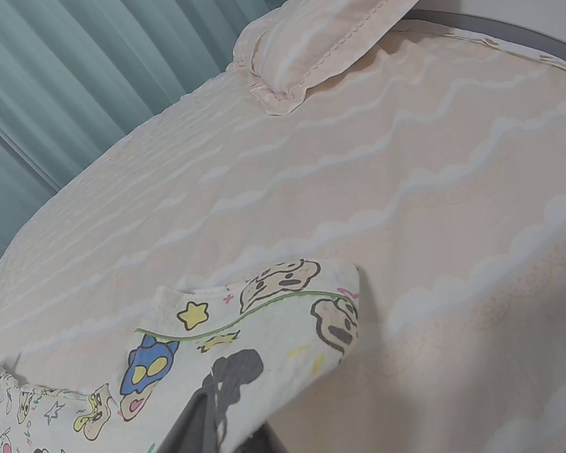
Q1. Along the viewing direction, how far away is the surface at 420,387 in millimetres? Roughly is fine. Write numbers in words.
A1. Ninety-seven millimetres.

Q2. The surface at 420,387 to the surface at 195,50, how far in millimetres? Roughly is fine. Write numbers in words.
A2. One thousand three hundred eighty-five millimetres.

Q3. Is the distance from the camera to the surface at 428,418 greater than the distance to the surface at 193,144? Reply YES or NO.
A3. NO.

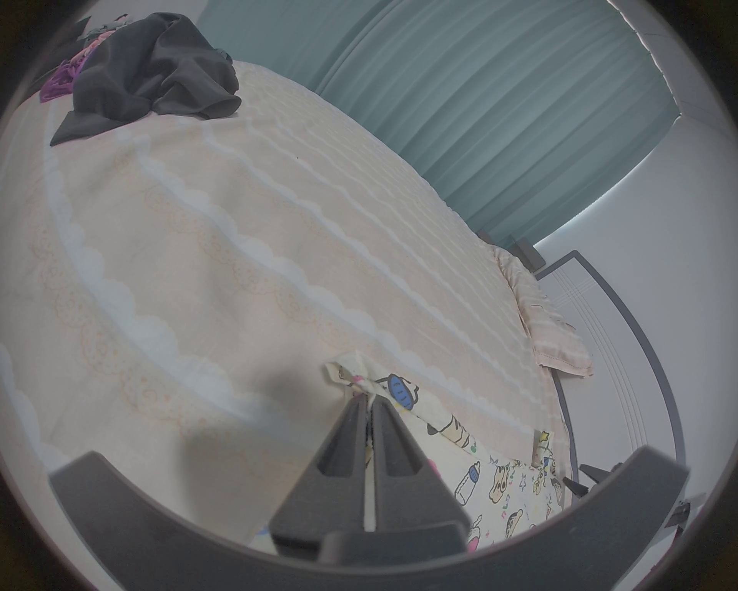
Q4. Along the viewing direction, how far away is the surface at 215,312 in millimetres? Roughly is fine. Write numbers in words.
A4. Eighty-two millimetres.

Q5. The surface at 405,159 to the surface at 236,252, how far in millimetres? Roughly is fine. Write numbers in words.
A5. One thousand two hundred fifty-nine millimetres.

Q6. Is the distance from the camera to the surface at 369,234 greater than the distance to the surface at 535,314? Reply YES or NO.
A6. NO.

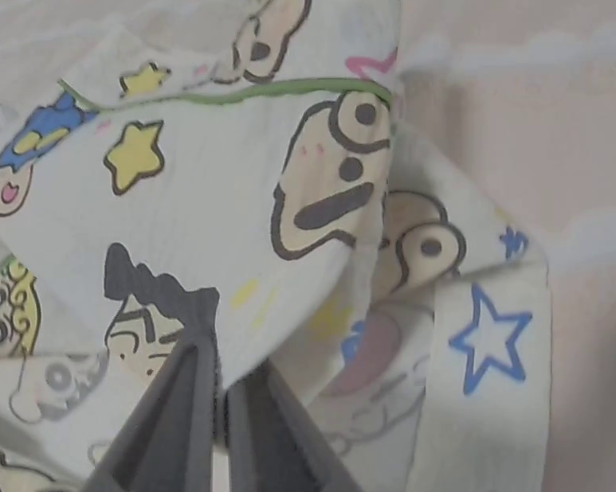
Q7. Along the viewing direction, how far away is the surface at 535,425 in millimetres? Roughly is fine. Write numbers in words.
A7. Ninety-nine millimetres.

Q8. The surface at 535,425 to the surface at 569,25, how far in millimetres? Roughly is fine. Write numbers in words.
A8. One hundred forty-four millimetres.

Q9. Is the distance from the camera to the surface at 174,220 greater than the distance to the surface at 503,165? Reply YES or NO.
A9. NO.

